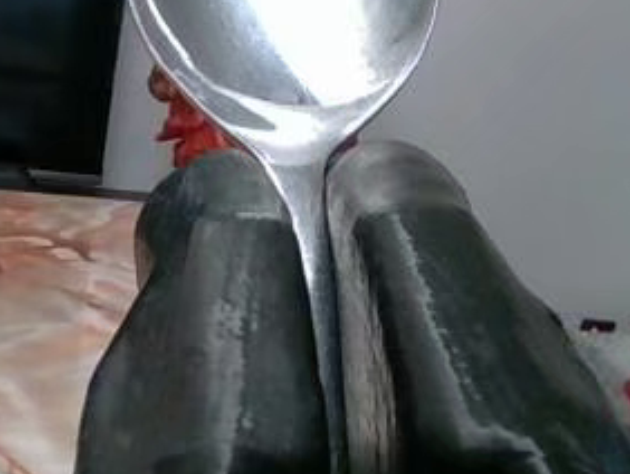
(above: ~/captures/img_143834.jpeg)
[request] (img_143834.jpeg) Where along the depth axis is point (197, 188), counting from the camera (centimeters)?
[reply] 8.9 centimeters
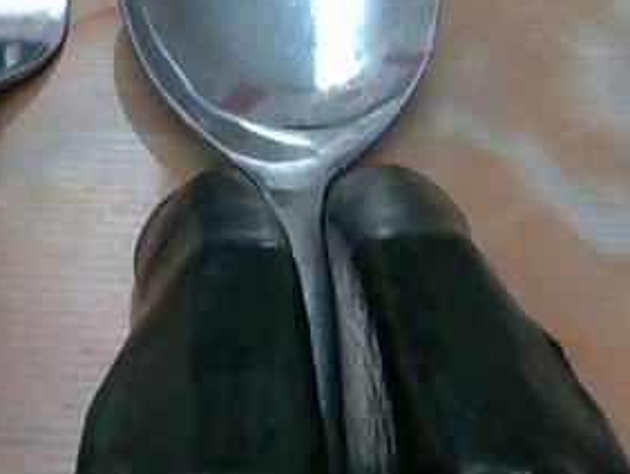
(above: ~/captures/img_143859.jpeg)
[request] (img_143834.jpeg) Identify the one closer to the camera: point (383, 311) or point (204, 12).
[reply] point (383, 311)
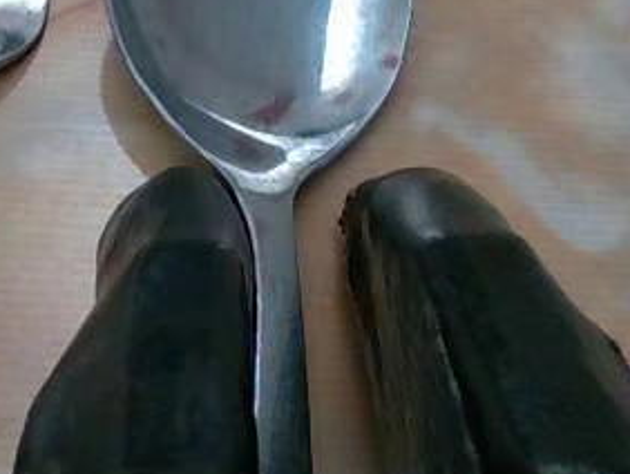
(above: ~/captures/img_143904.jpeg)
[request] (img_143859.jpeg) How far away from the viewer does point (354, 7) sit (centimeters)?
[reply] 12.3 centimeters
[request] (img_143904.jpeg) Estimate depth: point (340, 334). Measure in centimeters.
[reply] 11.1 centimeters
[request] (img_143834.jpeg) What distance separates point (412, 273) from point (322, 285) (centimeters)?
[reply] 2.4 centimeters
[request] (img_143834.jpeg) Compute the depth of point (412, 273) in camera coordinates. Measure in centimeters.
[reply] 7.1 centimeters
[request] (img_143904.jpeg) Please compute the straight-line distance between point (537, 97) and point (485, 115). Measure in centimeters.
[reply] 0.9 centimeters
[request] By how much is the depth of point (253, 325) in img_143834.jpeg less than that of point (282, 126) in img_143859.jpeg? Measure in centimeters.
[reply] 5.1 centimeters
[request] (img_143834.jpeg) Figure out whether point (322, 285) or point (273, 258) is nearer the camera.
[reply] point (273, 258)
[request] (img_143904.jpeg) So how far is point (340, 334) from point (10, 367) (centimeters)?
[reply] 4.0 centimeters
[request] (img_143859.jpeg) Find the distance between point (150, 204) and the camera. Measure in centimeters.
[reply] 10.6 centimeters
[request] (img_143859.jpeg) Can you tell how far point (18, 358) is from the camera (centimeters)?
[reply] 9.6 centimeters
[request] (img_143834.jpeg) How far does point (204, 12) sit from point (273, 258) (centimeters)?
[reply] 4.7 centimeters
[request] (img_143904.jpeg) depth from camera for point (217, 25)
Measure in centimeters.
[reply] 11.9 centimeters
